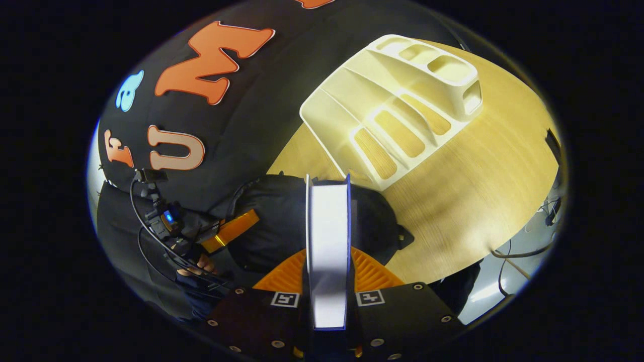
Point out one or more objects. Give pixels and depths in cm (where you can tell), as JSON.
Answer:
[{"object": "bookshelf", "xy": [397, 105], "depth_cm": 34.3}, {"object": "dark schoolbag", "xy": [271, 221]}, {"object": "table", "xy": [468, 201]}]

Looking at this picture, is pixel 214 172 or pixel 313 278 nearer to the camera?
pixel 313 278

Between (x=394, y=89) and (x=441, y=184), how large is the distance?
299mm

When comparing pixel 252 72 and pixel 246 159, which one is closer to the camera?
pixel 252 72

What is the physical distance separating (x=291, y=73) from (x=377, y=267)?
2.014ft

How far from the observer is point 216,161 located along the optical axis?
2.110ft

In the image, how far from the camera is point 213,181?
2.470 ft

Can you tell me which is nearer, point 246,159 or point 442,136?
point 442,136

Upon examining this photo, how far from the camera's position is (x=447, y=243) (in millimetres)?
224

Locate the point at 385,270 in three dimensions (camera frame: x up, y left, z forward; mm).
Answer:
(-68, -44, 94)

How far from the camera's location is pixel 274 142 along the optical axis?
27.77 inches

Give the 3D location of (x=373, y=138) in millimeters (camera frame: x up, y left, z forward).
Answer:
(143, -135, 400)

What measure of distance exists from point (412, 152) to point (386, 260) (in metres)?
0.27

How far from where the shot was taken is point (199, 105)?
14.58 inches

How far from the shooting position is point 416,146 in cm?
31.0

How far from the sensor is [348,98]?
340 mm

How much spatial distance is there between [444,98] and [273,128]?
2.046 feet

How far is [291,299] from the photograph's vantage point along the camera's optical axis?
61 millimetres
